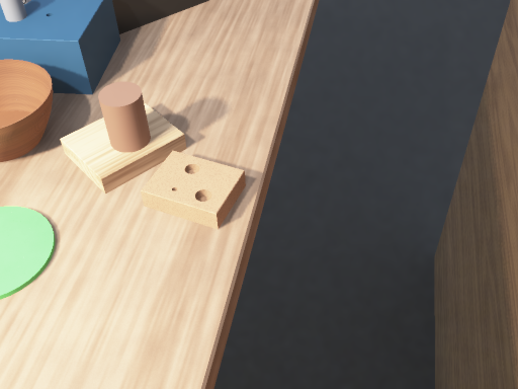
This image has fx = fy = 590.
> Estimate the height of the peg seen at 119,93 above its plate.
4.6 centimetres.
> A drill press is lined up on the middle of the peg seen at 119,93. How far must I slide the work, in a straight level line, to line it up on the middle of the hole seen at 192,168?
6.7 centimetres.
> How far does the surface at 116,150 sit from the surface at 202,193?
8.7 centimetres.
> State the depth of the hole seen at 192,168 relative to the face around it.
0.6 centimetres.
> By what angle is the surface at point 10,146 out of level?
65 deg.
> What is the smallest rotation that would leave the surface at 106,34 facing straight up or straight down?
90 deg.
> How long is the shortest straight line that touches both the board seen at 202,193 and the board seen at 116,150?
1.1 centimetres.
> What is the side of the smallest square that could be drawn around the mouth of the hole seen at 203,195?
1.3 centimetres.
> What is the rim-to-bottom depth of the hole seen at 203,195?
0.8 centimetres.
